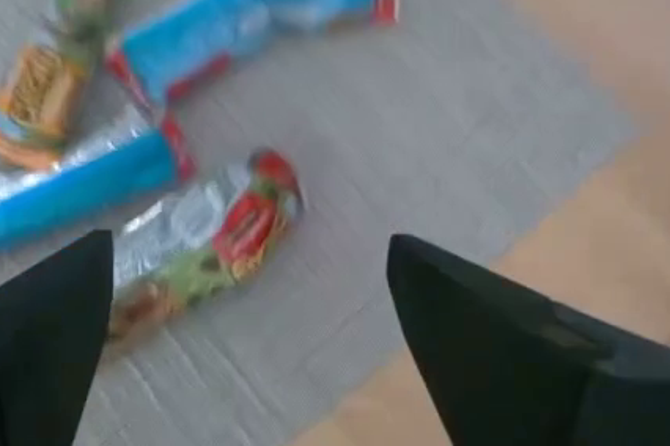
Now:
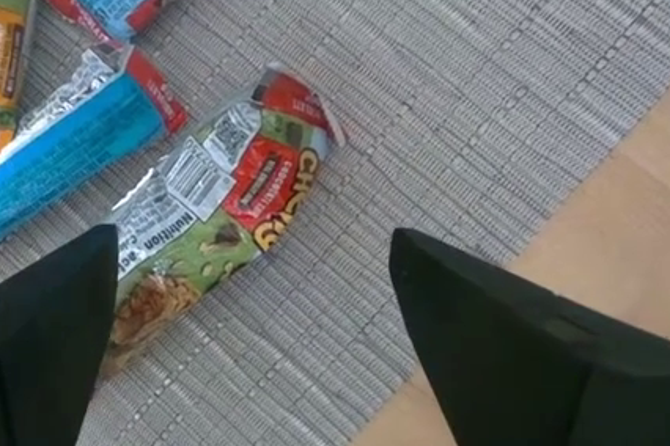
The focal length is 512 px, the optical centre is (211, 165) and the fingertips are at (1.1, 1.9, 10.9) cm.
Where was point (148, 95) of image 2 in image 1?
[171, 147]
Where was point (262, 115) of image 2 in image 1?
[252, 177]
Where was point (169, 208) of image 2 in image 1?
[170, 234]
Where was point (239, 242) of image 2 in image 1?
[220, 271]
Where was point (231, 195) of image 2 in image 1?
[219, 233]
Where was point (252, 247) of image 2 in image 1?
[228, 277]
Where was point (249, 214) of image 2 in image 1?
[230, 250]
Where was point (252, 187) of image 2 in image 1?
[236, 230]
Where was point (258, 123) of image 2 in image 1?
[248, 182]
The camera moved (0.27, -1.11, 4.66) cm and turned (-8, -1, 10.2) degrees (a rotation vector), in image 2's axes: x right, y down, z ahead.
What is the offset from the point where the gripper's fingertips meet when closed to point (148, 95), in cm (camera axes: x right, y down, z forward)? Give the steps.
In image 1: (171, 147)
Lens distortion: small
Corrected for the turn = (171, 147) rotated by (8, 1, -10.2) degrees = (170, 82)
Disparity in x = 170 - 148 = 22 px
Pixels from centre = 170 - 211 = -41 px
Depth = (focal length × move right - pixels from centre × move ahead) / disparity = (512 × 0.27 - (-41) × 4.66) / 22 = (138.24 - (-191.06)) / 22 = 329.3 / 22 = 15.0 cm
Right of the camera = (x - centre x) × depth / focal length = (148 - 211) × 15.0 / 512 = -1.8 cm
Down from the camera = (y - centre y) × depth / focal length = (95 - 165) × 15.0 / 512 = -2.1 cm
From the fingertips = (right, down, depth) - fingertips = (-1.8, -2.1, 15.0) - (1.1, 1.9, 10.9) = (-2.9, -4.0, 4.1) cm
If I closed now, would that point be between the fingertips? no
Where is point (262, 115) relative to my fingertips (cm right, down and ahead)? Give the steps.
In image 1: (252, 177)
Lens distortion: small
Corrected for the turn = (252, 177) rotated by (8, 1, -10.2) degrees = (256, 97)
Disparity in y = 97 - 115 = -18 px
Pixels from centre = 97 - 165 = -68 px
Depth = (focal length × move down - pixels from centre × move ahead) / disparity = (512 × (-1.11) - (-68) × 4.66) / (-18) = (-568.32 - (-316.88)) / (-18) = -251.44 / (-18) = 14.0 cm
Right of the camera = (x - centre x) × depth / focal length = (262 - 211) × 14.0 / 512 = 1.4 cm
Down from the camera = (y - centre y) × depth / focal length = (115 - 165) × 14.0 / 512 = -1.4 cm
From the fingertips = (right, down, depth) - fingertips = (1.4, -1.4, 14.0) - (1.1, 1.9, 10.9) = (0.3, -3.3, 3.1) cm
If I closed now, would that point be between the fingertips? no
